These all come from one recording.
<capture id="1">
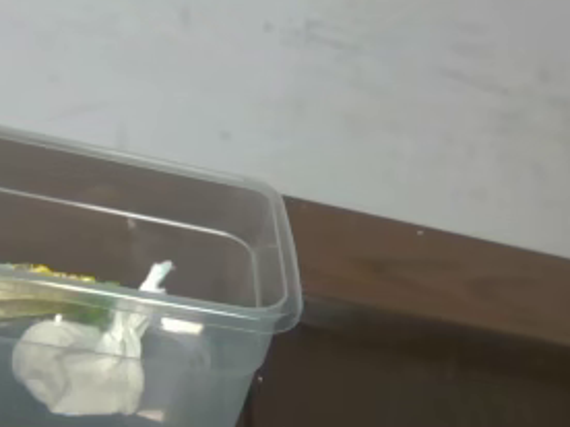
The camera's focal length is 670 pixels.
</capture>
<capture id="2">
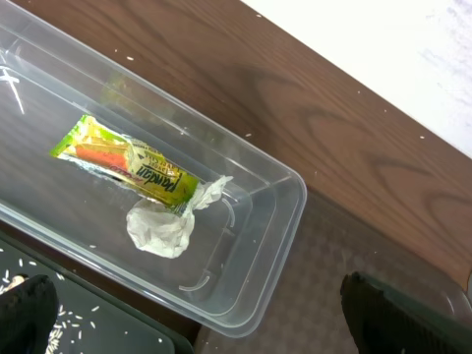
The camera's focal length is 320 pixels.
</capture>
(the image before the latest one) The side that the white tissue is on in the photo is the left.
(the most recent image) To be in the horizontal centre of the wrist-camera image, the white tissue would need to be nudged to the right.
